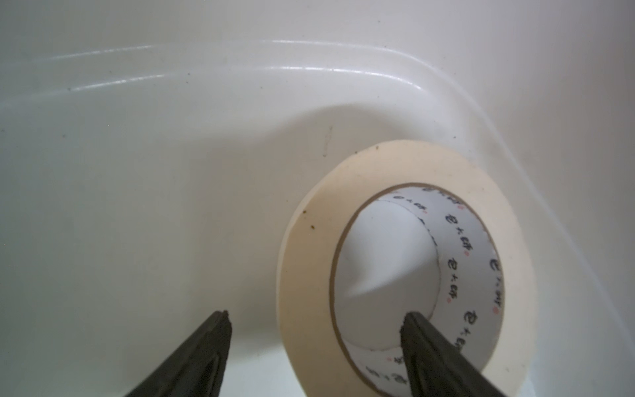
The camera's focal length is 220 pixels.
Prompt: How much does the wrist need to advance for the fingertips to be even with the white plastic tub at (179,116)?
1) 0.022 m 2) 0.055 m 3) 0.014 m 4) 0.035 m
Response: 2)

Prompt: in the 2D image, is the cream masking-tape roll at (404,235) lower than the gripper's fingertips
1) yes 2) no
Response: 2)

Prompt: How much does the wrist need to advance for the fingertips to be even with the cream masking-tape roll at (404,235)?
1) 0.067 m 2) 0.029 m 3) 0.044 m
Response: 3)

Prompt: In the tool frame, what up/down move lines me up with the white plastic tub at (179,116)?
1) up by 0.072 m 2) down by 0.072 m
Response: 1)

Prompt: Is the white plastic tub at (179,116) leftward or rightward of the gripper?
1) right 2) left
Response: 2)

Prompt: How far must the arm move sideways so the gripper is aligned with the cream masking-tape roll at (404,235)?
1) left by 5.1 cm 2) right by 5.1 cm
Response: 2)

